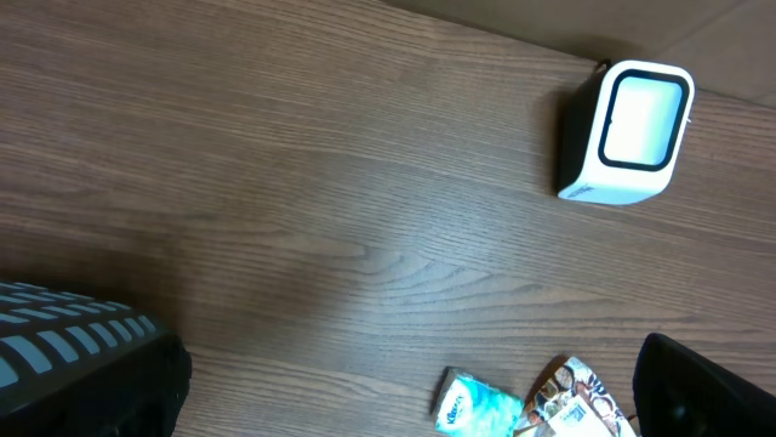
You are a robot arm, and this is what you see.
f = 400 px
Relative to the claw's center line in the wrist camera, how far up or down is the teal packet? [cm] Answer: Down: 24.3 cm
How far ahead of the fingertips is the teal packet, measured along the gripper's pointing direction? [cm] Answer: About 17.4 cm
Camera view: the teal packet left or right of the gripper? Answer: Right
